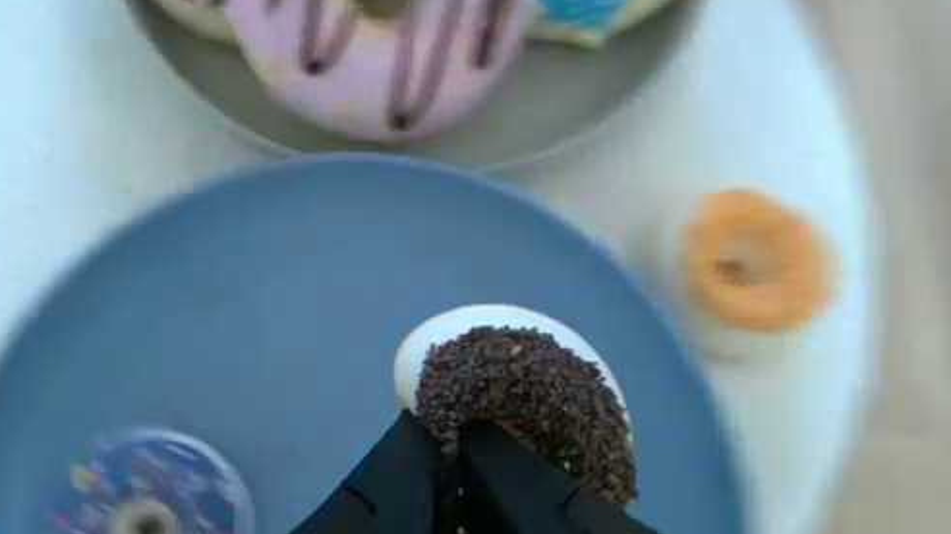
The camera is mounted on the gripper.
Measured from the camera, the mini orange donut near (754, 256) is 7 inches away.
